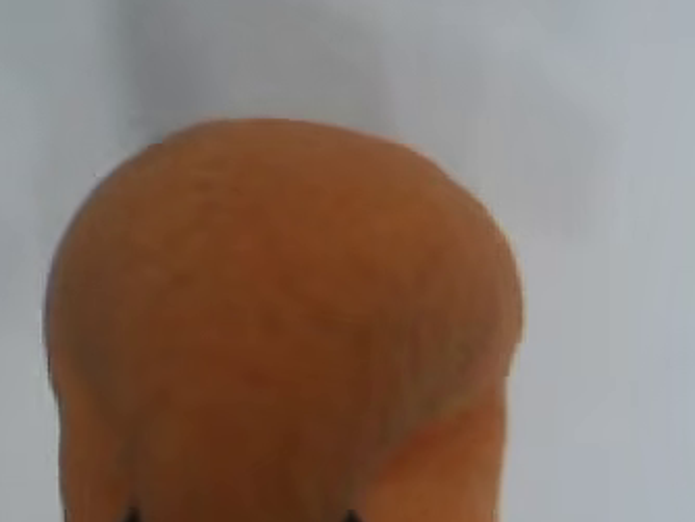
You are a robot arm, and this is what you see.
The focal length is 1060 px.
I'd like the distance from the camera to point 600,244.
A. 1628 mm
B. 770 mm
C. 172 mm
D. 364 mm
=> C. 172 mm
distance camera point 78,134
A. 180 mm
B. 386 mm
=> A. 180 mm
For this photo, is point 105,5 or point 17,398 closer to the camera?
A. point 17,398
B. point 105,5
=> B. point 105,5
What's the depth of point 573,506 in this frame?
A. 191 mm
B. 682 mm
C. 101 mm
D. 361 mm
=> A. 191 mm
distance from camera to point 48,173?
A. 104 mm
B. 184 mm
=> B. 184 mm
